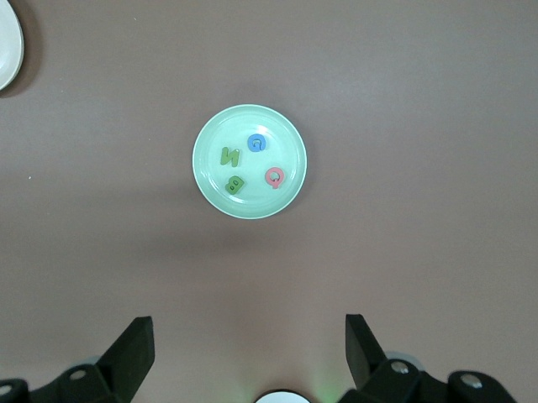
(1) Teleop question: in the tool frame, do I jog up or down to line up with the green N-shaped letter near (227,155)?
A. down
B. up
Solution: B.
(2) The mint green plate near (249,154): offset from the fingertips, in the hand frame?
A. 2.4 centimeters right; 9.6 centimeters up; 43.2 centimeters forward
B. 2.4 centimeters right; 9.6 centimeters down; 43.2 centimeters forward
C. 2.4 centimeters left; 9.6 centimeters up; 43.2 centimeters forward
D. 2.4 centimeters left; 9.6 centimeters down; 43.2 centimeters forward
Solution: C.
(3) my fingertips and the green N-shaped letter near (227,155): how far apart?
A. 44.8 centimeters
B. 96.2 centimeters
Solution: A.
